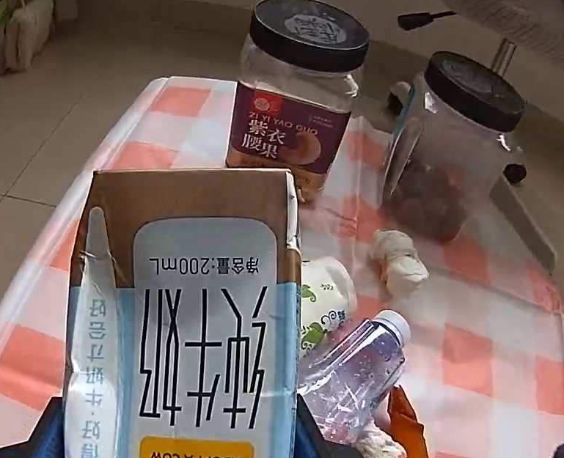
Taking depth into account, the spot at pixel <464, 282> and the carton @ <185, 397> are three hundred seventy-eight millimetres apart.
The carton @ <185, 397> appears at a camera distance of ninety-one millimetres.
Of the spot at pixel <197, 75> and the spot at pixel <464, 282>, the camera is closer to the spot at pixel <464, 282>.
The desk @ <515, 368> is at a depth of three hundred sixty-five millimetres.
